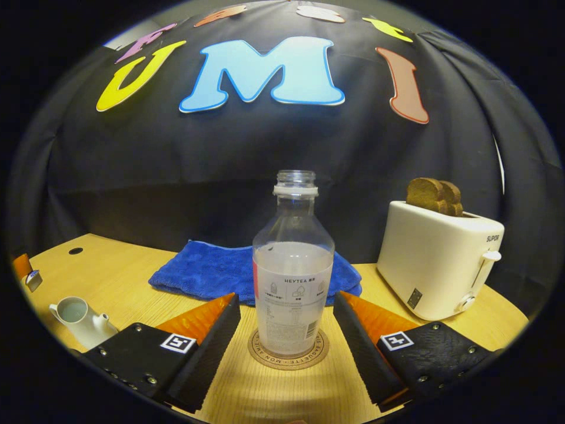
What is the true 3D distance from the point at [137, 151] to the point at [434, 205]?
602 millimetres
Which has the larger distance to the camera, the point at [434, 205] or the point at [272, 335]?
The point at [434, 205]
I'm trying to figure out if the point at [408, 120] or the point at [245, 333] is closer to the camera. Which?
The point at [245, 333]
Judge whether the point at [412, 151] lies more than 160 millimetres away from the camera. (Y/N)
Y
Find the distance between the point at [137, 151] and the camera.
328 millimetres
Tell me how far into the scene the point at [435, 143] sits, measured from the camera.
344 millimetres
